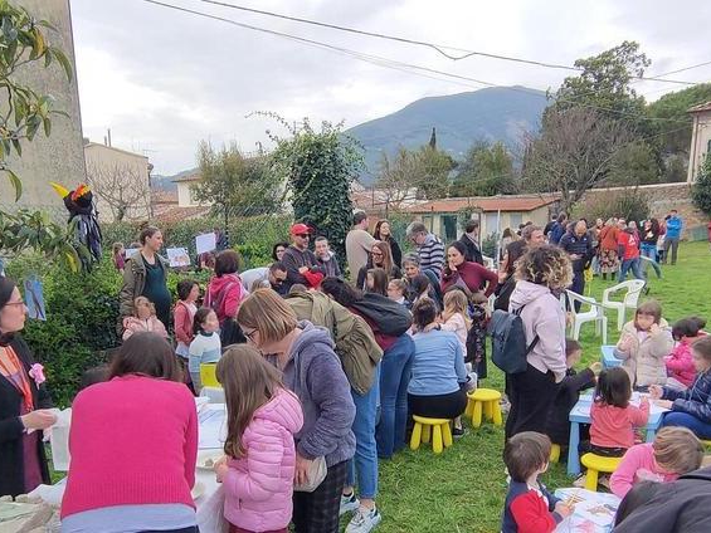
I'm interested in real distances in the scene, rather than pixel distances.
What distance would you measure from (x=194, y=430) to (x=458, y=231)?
1541 centimetres

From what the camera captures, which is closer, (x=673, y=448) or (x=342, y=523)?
(x=673, y=448)

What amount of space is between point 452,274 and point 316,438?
393 centimetres

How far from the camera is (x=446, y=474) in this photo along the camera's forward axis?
4.21 metres

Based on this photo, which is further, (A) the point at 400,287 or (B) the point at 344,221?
(B) the point at 344,221

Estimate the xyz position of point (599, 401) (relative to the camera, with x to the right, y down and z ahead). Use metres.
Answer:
(1.72, 0.95, 3.60)

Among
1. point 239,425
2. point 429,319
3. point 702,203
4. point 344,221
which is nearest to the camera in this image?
point 239,425

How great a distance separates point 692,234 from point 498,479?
24.1 m

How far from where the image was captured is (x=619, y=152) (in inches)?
1134

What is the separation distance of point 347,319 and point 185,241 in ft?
41.3

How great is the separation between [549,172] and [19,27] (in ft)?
97.3

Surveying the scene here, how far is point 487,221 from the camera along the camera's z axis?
2804 centimetres

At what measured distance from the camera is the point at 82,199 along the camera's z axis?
5.67 meters

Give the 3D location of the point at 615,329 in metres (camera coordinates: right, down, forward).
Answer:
(4.23, 1.03, 8.27)

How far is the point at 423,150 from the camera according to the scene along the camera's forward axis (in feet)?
110

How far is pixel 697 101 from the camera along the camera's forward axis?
3545 centimetres

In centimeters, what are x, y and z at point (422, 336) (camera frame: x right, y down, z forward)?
(58, 60, 449)

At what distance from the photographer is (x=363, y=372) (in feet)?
10.9

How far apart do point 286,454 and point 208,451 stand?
2.27 feet

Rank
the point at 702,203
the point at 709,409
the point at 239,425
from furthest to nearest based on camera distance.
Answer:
the point at 702,203
the point at 709,409
the point at 239,425

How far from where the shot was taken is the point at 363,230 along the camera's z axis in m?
7.20

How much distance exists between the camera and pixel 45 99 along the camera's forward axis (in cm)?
256

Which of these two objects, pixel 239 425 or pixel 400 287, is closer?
pixel 239 425
